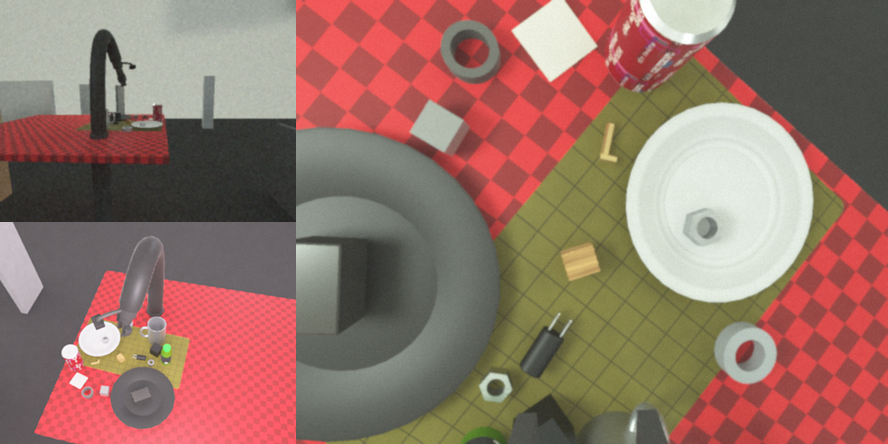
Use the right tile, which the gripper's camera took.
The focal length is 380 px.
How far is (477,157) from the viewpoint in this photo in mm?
344

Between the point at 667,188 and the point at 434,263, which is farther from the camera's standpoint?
the point at 667,188

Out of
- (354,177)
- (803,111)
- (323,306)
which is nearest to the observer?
(323,306)

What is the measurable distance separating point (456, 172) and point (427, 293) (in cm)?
11.1

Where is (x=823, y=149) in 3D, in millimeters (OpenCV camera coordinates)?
(784, -246, 1290)

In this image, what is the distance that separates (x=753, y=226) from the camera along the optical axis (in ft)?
1.258

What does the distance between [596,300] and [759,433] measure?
0.231m

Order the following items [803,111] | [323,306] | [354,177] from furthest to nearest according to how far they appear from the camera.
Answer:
[803,111] > [354,177] > [323,306]

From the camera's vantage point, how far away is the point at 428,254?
0.338 m

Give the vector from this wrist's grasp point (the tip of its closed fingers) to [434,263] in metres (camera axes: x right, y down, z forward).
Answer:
(-0.139, -0.029, 0.221)

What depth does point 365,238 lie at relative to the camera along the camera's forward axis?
1.082 feet

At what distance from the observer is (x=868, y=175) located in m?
1.321

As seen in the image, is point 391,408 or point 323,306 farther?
point 391,408

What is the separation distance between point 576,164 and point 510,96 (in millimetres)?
85

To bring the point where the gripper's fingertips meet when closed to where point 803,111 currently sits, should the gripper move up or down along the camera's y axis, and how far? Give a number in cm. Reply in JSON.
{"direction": "up", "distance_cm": 43.5}

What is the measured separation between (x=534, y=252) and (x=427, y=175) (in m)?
0.114

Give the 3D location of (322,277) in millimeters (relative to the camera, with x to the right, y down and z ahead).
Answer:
(-200, 41, 283)

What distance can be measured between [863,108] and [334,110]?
1536 mm

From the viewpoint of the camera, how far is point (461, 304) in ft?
1.111

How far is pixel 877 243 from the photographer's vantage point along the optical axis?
0.411m

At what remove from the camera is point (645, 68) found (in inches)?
11.78

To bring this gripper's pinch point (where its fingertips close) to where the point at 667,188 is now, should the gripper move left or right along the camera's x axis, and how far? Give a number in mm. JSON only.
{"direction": "right", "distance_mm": 74}

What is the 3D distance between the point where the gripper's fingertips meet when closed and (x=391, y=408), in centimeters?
29.2

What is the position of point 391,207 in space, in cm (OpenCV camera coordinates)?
(-17.5, -1.2, 33.1)

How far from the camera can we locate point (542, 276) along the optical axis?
359mm

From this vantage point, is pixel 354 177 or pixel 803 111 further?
pixel 803 111
